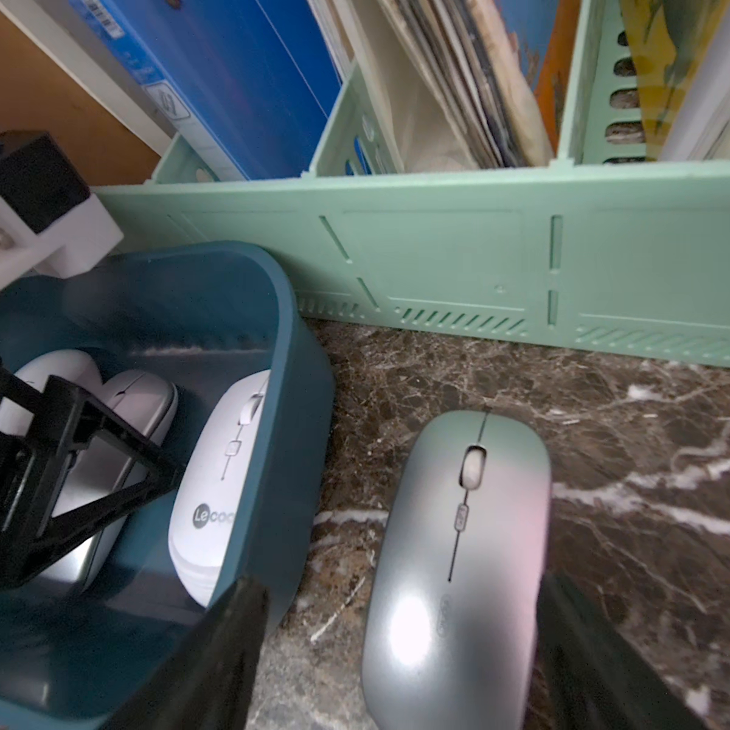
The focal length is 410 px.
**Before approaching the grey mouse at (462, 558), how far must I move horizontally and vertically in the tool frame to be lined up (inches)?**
It's 0.9 inches right and 1.1 inches down in the gripper's frame.

